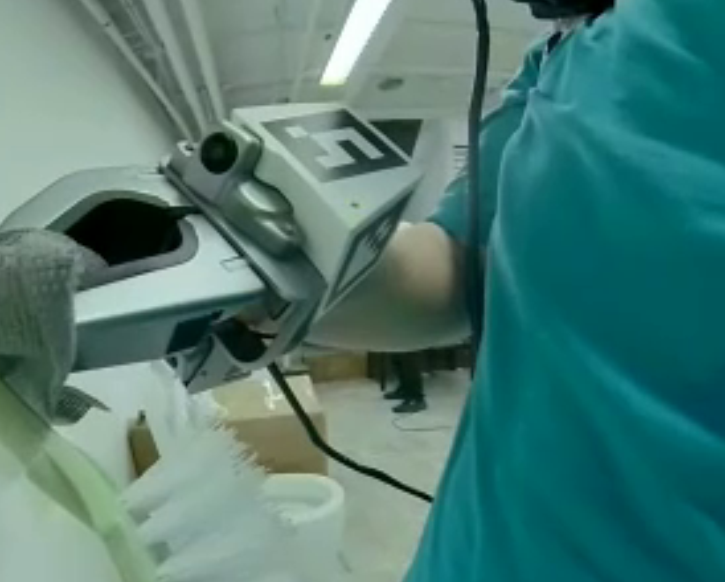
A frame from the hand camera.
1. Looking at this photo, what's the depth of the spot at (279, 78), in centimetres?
Approx. 340.1 centimetres
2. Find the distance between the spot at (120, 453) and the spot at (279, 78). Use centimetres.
Approx. 328.3 centimetres
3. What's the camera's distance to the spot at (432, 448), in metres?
Approx. 2.557 metres
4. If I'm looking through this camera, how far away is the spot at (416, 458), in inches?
Approx. 94.4 inches
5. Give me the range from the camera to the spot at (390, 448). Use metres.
Approx. 2.550 metres
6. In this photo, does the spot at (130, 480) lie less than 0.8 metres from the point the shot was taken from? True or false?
False
